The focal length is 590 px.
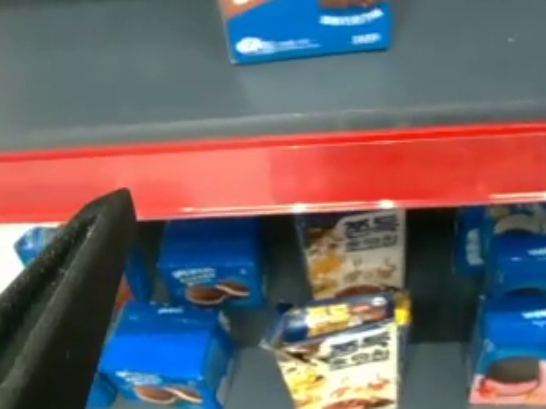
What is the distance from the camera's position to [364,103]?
0.294 m

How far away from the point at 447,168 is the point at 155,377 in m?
0.417

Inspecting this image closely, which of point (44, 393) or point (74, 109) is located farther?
point (74, 109)

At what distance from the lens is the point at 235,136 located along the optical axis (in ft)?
0.978

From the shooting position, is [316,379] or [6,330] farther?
[316,379]

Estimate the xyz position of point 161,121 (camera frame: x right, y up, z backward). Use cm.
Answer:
(-5.5, 4.1, -30.8)

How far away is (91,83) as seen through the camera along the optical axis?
0.342 m

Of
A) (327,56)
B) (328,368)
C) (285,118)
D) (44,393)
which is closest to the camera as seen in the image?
(44,393)

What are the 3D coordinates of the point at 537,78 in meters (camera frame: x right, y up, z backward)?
(0.134, 0.063, -0.292)

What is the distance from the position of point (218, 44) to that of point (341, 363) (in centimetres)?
31.2

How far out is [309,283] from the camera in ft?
2.349

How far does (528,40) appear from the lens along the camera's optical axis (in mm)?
315

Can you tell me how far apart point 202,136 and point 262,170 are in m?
0.034

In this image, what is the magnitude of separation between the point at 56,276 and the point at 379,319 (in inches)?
16.88

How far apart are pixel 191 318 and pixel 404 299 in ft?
0.758

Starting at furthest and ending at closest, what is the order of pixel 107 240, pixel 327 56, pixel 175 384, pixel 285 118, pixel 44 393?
1. pixel 175 384
2. pixel 327 56
3. pixel 285 118
4. pixel 107 240
5. pixel 44 393

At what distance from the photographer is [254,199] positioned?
308 mm

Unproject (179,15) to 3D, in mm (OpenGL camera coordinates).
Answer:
(-57, 117, -380)

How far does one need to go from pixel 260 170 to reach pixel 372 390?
35.3 centimetres

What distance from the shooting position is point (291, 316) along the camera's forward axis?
52.6 cm

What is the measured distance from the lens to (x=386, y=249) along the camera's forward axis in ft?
2.065

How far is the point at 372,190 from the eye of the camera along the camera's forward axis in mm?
298

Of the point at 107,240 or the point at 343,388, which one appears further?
the point at 343,388
